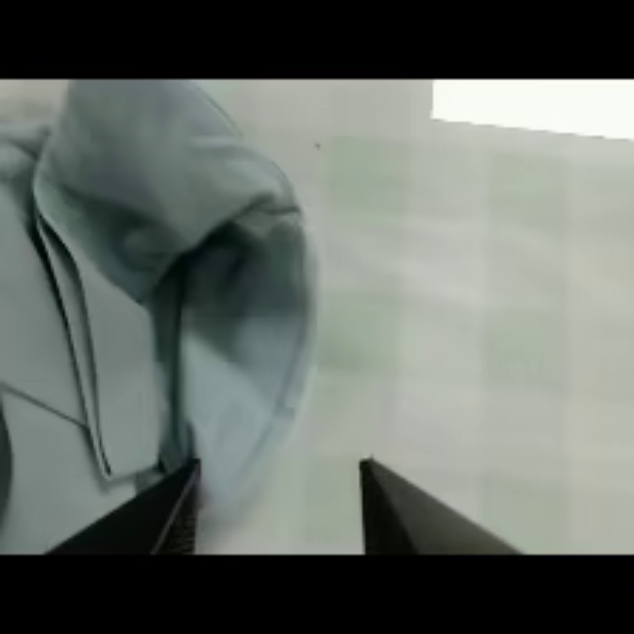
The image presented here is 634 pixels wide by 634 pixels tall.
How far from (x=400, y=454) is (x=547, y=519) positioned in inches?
2.95

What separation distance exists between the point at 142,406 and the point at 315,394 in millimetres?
84

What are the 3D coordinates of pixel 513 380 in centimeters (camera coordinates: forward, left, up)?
(32.2, -11.8, -1.4)

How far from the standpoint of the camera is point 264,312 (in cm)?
32.0

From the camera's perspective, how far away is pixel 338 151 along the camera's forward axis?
1.133 feet

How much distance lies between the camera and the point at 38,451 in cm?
30.5

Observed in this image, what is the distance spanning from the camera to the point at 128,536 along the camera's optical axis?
0.138 meters

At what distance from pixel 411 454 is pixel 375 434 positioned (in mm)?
20

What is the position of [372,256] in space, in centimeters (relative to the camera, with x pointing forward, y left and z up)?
(33.4, -5.0, 4.9)

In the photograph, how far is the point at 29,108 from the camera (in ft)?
1.113

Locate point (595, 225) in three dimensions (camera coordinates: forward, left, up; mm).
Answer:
(338, -166, 66)

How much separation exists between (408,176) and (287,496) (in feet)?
0.582

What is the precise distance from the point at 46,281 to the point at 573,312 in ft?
0.863

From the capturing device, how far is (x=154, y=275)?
31.4cm

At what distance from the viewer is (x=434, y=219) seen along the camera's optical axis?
338 millimetres

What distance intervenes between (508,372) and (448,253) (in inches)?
2.66

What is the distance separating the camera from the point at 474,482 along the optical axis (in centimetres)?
31.2

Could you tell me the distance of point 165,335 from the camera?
0.315 m
